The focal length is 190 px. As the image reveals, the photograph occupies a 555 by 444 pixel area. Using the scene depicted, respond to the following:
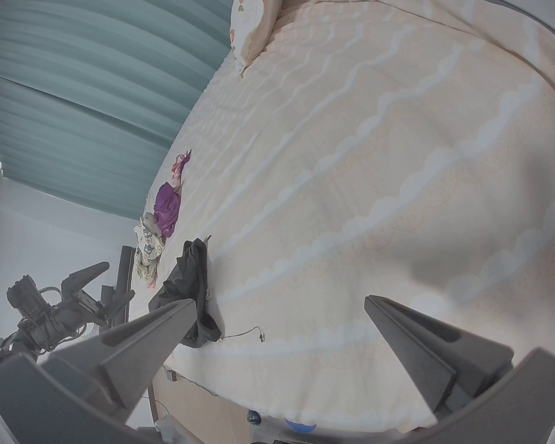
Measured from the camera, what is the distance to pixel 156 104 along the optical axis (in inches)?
49.09

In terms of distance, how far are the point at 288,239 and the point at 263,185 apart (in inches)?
3.68

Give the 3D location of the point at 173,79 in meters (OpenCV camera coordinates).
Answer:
(-0.841, -1.123, 1.111)

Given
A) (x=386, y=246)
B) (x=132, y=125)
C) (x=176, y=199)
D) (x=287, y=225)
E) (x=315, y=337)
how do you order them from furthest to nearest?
(x=132, y=125) → (x=176, y=199) → (x=287, y=225) → (x=315, y=337) → (x=386, y=246)

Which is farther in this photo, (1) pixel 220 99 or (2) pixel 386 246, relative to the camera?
(1) pixel 220 99

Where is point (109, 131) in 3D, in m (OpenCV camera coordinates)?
(-1.628, -0.849, 1.274)

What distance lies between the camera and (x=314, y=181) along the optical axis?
190 mm

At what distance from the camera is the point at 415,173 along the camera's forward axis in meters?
0.116

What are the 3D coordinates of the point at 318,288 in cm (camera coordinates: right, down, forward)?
(3.6, 5.9, 15.9)

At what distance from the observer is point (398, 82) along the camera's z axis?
0.132m

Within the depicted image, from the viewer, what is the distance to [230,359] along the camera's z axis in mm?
222

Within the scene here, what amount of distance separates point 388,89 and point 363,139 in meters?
0.061

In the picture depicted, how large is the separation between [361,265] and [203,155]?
52.1 centimetres

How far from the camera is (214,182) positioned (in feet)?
1.276

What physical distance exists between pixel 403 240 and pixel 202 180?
457 mm

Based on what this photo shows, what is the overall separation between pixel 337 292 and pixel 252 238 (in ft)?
0.445

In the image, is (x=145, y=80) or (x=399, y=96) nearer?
(x=399, y=96)

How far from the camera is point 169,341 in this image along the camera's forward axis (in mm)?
69

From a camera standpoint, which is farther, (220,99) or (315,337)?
(220,99)

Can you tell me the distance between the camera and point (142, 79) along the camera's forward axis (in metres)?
1.021

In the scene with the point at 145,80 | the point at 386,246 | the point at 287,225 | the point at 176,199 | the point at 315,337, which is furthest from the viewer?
the point at 145,80

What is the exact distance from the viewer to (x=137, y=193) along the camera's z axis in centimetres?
207.9

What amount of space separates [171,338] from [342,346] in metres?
0.125
